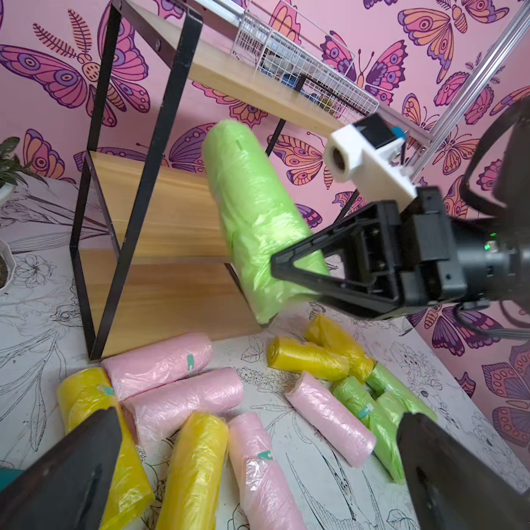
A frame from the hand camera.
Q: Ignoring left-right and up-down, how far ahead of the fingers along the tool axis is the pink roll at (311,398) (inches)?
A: 9.7
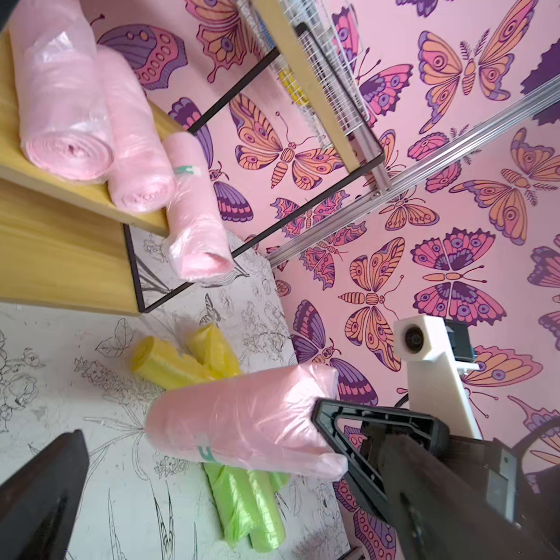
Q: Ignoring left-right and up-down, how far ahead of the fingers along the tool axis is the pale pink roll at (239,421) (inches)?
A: 3.4
